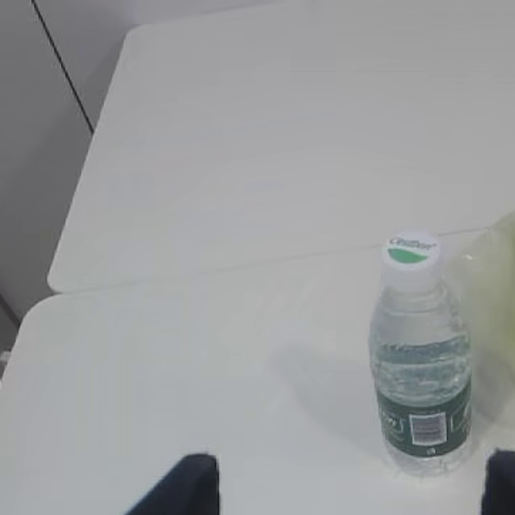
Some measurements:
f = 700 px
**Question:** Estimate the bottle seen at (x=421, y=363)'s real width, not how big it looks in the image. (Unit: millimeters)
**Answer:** 56 millimeters

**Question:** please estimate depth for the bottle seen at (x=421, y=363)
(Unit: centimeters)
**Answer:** 38.0 centimeters

